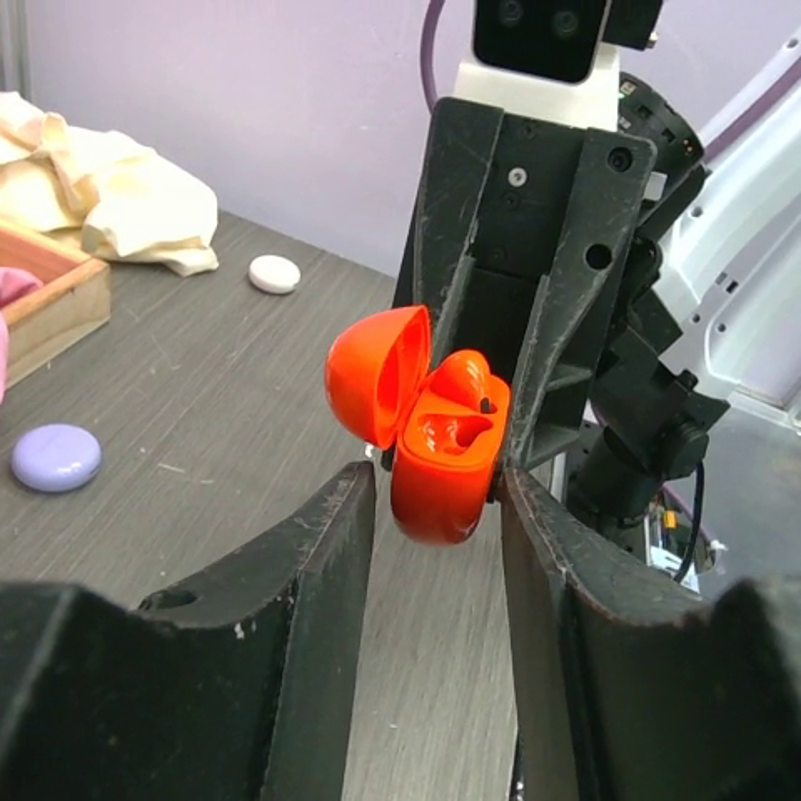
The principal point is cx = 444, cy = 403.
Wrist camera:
Prompt: Camera-frame coordinates of the lilac round disc (x right, y down, z forward), in metres?
Response: (-0.237, 0.034, 0.396)

